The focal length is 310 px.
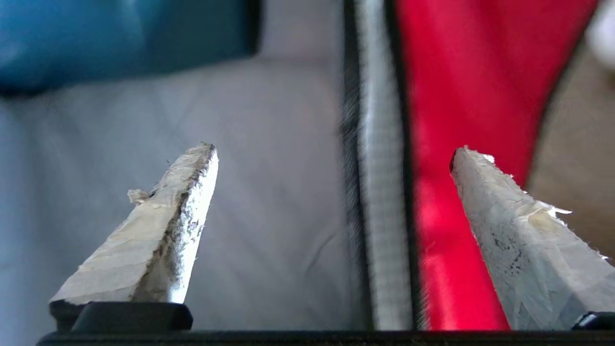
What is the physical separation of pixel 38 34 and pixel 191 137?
129 millimetres

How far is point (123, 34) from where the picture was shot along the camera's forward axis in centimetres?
23.0

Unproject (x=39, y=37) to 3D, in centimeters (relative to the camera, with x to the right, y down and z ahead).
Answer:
(-19.9, -10.0, 22.4)

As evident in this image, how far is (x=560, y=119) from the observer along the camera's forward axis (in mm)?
256

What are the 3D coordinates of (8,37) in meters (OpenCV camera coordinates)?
(-0.218, -0.099, 0.222)

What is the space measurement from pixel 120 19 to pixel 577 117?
0.37 m

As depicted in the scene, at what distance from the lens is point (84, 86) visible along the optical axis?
9.52 inches

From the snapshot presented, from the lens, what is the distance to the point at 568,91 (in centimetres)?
24.8

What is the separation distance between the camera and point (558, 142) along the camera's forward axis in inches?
10.28

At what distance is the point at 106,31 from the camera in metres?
0.23

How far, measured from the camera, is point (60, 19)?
0.22 metres

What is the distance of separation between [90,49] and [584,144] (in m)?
0.41

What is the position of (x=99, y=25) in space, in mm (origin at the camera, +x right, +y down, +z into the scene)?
(-155, -109, 224)

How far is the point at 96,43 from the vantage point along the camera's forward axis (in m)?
0.23

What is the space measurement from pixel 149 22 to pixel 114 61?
0.138ft

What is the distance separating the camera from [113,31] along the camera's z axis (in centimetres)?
22.8
